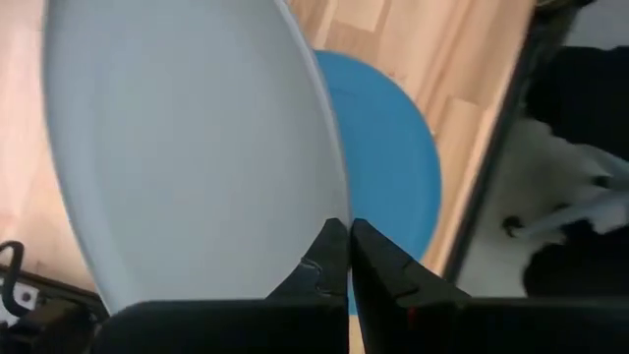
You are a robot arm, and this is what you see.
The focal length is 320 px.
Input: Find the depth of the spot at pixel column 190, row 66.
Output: I'd estimate 5.1in.
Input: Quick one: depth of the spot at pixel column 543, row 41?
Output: It's roughly 11.2in from the lens.
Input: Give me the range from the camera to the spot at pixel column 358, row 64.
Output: Around 11.6in.
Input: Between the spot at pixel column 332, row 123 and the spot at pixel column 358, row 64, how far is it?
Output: ~8.3in
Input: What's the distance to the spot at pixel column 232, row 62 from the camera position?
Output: Its depth is about 4.8in.
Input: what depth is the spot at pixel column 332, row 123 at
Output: 4.2in from the camera.
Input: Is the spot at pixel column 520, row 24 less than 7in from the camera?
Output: no
